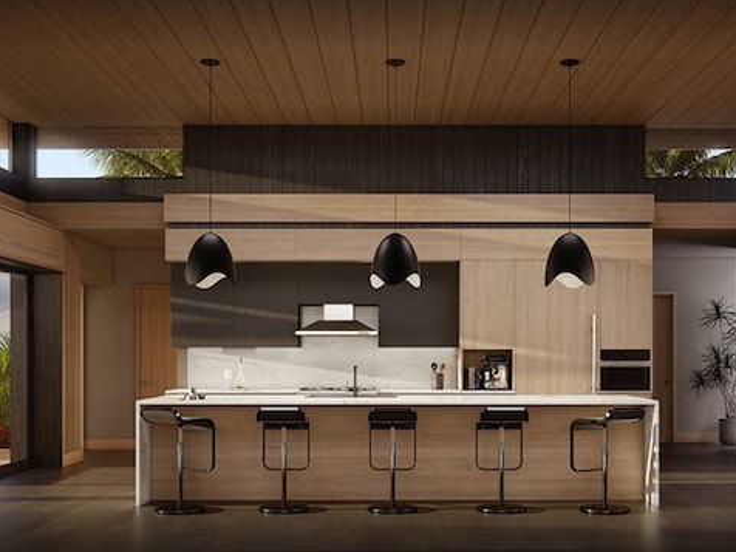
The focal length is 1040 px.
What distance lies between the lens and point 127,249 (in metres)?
12.6

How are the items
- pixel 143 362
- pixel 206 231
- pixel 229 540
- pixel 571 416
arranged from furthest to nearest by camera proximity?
pixel 143 362 > pixel 206 231 > pixel 571 416 > pixel 229 540

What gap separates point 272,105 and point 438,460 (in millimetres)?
3624

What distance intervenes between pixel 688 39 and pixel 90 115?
5723 mm

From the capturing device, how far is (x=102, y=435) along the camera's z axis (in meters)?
12.7

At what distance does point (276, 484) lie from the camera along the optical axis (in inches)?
333

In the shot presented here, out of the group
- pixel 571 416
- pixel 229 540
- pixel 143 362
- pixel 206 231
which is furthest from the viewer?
pixel 143 362

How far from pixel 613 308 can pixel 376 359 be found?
2.45 m

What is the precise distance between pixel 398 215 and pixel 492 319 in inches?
54.7

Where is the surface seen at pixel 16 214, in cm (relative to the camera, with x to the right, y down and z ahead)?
(-323, -57, 963)

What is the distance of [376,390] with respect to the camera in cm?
1006

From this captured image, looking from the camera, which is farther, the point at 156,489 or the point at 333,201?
the point at 333,201

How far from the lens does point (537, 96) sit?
9.27 m

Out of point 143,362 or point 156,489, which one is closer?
point 156,489

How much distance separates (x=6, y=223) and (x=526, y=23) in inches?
200

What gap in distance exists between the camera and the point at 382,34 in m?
7.43

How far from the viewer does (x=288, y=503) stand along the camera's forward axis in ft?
27.5

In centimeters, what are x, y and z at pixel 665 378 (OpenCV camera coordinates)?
(393, 135, 1365)

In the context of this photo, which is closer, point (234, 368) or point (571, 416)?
point (571, 416)

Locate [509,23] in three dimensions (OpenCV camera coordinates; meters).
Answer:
(0.97, -1.73, 7.13)

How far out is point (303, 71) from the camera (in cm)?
848

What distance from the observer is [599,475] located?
8.48 meters

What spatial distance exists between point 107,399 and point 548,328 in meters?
5.60
